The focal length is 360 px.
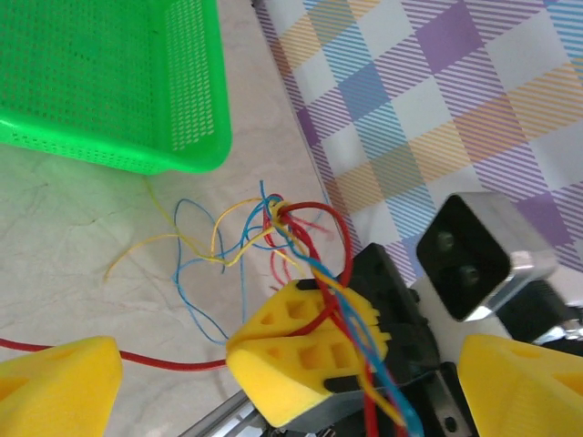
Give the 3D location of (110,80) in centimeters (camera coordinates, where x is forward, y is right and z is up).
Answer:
(43.2, -21.4, 16.9)

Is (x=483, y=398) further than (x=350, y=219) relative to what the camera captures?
No

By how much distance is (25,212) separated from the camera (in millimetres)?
326

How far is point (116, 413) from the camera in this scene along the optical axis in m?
0.325

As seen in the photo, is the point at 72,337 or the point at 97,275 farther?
the point at 97,275

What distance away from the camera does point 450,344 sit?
16.6 cm

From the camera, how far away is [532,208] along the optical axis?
0.585 metres

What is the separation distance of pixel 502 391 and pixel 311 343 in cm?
7.5

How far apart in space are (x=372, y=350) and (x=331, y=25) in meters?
0.756

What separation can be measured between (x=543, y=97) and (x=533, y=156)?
0.294ft

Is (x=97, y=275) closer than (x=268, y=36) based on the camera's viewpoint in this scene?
Yes

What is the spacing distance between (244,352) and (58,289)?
273mm

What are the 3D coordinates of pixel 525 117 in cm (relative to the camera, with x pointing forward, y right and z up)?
(57.0, 38.5, 16.4)

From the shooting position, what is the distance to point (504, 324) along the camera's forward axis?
5.64 inches

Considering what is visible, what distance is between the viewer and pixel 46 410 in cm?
6.7

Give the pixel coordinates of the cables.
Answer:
(278,218)

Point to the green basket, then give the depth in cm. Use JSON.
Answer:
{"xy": [110, 150], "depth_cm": 30.6}

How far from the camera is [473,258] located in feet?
0.453

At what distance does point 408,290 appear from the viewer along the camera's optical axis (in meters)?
0.184
